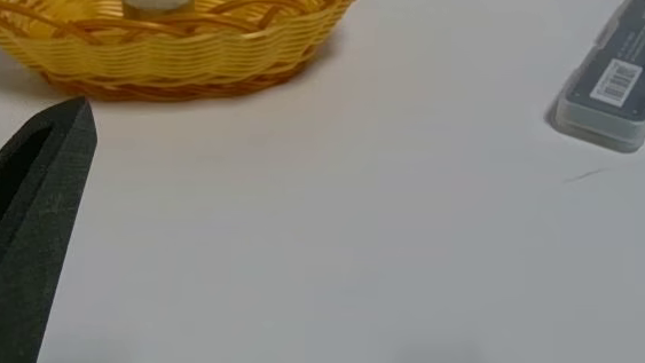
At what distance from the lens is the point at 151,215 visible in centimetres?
27.1

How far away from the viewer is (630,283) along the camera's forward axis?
247mm

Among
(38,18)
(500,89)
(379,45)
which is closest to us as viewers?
(38,18)

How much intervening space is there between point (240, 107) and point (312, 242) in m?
0.087

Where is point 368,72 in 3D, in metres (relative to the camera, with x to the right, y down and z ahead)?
(0.021, -0.051, 0.342)

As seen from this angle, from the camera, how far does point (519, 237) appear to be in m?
0.262

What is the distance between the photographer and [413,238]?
0.862 ft

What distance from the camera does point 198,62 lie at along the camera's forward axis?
0.304m

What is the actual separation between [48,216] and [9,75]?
272mm

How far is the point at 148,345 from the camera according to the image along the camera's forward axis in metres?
0.228

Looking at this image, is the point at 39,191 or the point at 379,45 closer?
the point at 39,191

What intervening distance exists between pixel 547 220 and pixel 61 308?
0.169 m

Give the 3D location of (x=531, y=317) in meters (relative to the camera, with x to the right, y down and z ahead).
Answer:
(0.065, 0.043, 0.236)

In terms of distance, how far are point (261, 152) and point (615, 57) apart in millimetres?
159

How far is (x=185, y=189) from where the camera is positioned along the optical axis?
0.282 metres

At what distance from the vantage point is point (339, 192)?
0.281 metres

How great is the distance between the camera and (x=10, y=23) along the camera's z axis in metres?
0.300

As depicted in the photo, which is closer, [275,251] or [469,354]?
[469,354]

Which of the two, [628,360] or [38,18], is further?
[38,18]

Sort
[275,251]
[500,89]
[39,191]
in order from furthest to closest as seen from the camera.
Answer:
[500,89] > [275,251] > [39,191]

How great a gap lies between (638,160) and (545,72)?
6.8 centimetres

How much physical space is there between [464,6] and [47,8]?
0.210m

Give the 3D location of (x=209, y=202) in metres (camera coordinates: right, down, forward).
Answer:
(-0.042, 0.007, 0.276)
